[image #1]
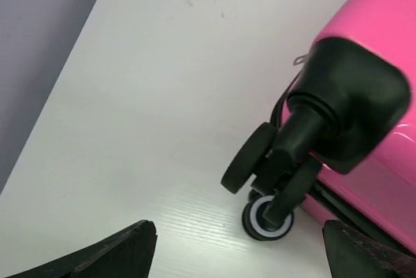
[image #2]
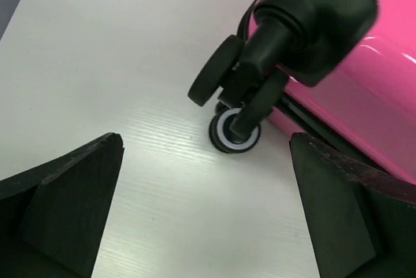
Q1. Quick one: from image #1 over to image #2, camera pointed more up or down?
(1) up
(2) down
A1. (2) down

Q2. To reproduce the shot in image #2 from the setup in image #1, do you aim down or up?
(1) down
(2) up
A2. (1) down

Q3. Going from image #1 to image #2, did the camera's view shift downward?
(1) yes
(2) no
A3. (1) yes

